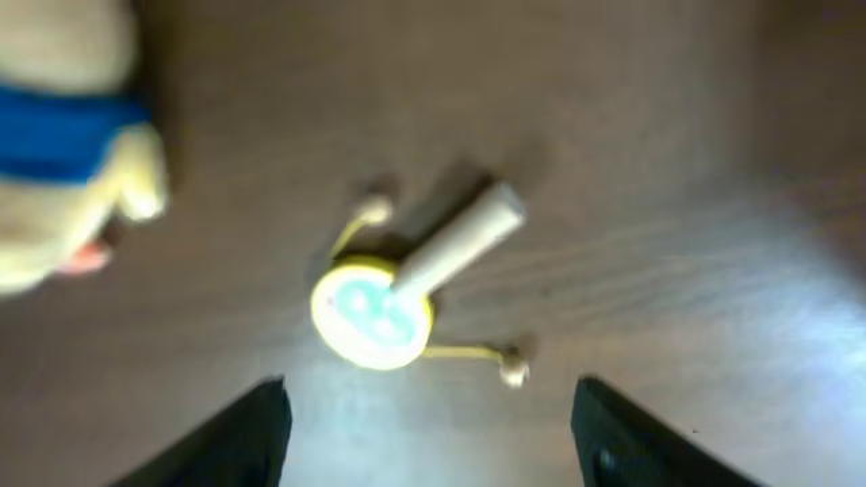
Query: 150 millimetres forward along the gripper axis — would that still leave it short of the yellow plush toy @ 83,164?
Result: No
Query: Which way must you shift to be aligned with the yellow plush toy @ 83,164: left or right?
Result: Left
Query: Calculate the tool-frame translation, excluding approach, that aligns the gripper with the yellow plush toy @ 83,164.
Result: Left by 120 millimetres; up by 31 millimetres
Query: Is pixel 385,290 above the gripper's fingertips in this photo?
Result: Yes
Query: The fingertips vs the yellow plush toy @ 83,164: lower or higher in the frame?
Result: Lower
